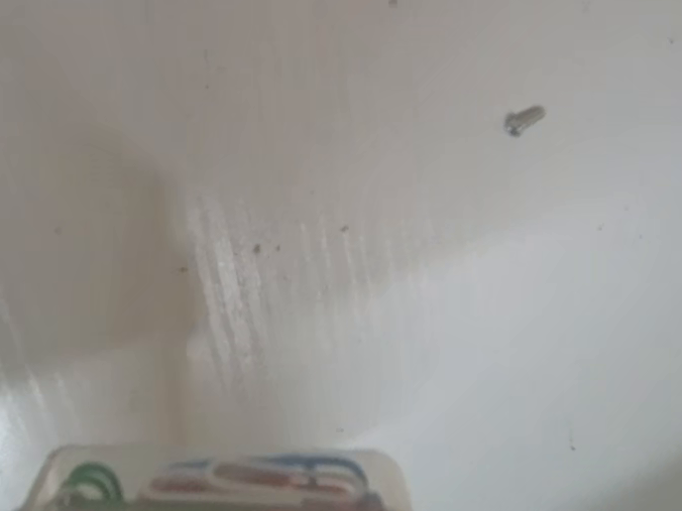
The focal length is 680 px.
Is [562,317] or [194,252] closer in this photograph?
[194,252]

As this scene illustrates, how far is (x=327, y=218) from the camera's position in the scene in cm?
14.1

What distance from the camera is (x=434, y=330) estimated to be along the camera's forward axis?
0.534 ft

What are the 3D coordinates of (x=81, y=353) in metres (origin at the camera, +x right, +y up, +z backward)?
(-0.050, -0.017, -0.122)

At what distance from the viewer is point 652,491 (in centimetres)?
21.8

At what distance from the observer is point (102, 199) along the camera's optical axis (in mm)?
117

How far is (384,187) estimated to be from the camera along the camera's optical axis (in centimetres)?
14.6

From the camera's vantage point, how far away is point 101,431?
0.423 ft

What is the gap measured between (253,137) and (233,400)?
5.2cm

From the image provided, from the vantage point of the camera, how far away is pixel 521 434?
185 mm

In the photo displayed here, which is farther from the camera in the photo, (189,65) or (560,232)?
(560,232)

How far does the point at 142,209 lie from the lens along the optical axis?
121 mm

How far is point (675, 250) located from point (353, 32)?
0.108 metres

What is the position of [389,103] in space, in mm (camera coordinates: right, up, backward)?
(8, 29, -142)

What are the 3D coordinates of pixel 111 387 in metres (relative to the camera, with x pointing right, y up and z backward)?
(-0.045, -0.024, -0.127)

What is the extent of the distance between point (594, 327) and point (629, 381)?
0.022 metres

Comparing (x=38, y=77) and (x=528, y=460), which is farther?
(x=528, y=460)

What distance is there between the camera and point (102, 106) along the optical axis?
11.2 centimetres

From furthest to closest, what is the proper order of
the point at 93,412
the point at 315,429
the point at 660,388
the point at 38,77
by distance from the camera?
the point at 660,388, the point at 315,429, the point at 93,412, the point at 38,77

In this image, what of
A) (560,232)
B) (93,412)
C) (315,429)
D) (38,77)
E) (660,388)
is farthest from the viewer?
(660,388)

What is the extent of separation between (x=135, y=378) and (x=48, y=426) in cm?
1.9

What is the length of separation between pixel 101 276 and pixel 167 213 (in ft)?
0.055
